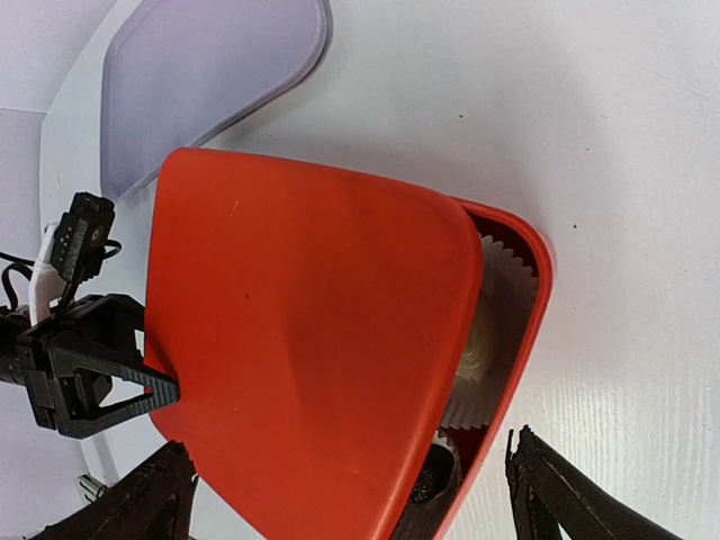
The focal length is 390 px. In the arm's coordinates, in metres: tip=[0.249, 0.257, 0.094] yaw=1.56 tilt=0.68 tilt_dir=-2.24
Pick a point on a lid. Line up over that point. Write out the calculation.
Lid: at (313, 289)
Going straight down, the gripper lands at: (402, 421)
Gap right in the picture ≈ -0.036 m
Gap up in the picture ≈ 0.042 m
Picture right, in the arm's axes = (cos(yaw), sin(yaw)) = (cos(1.56), sin(1.56)) = (0.011, 1.000)
Picture up, in the arm's axes = (-sin(yaw), cos(yaw)) = (-1.000, 0.011)
Move = gap right × picture right + gap up × picture up = -0.036 × (0.011, 1.000) + 0.042 × (-1.000, 0.011) = (-0.042, -0.036) m
Goal = tip + move = (0.249, 0.257) + (-0.042, -0.036) = (0.207, 0.221) m
Length of the move = √((-0.042)² + (-0.036)²) = 0.055 m
Lined up to begin with (within 0.02 m)? 0.055 ≥ 0.02, so no
